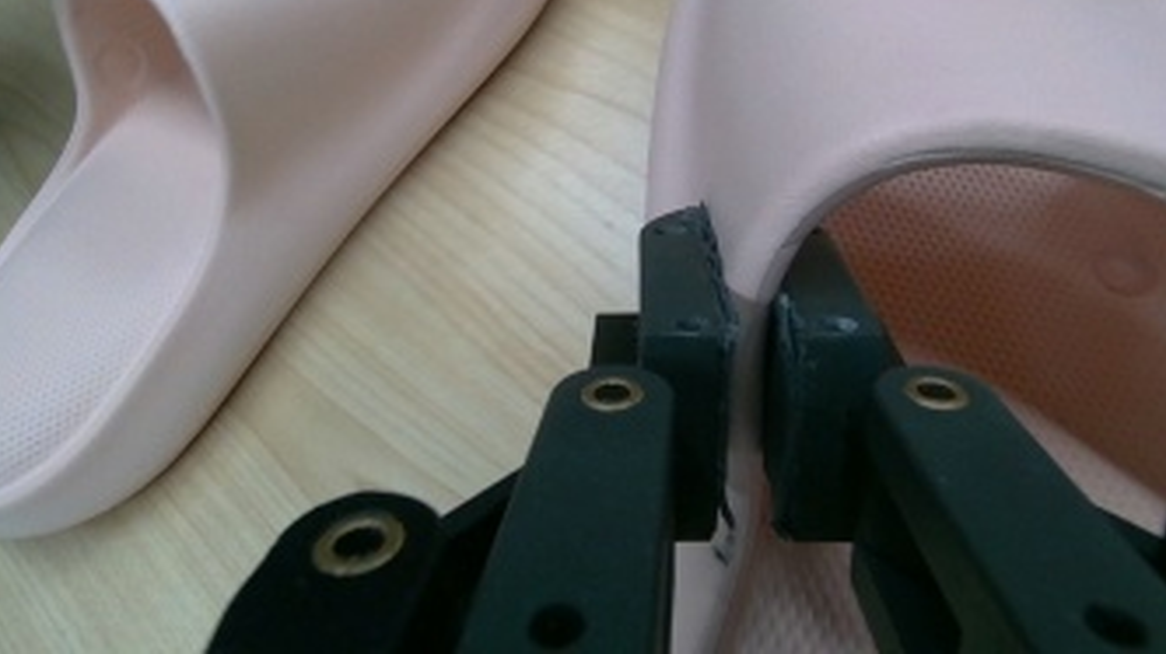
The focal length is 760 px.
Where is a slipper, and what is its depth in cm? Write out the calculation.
Pixel: (295, 19)
Endpoints: (64, 31), (332, 250)
Size in the image = sqrt((332 - 64)^2 + (250 - 31)^2) = 346 px
True size: about 9.8 cm
Depth = focal length * true size / size in the image = 760 * 9.8 / 346 = 21.5 cm
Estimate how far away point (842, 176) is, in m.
0.083
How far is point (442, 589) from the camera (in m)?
0.057
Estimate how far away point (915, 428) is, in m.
0.066
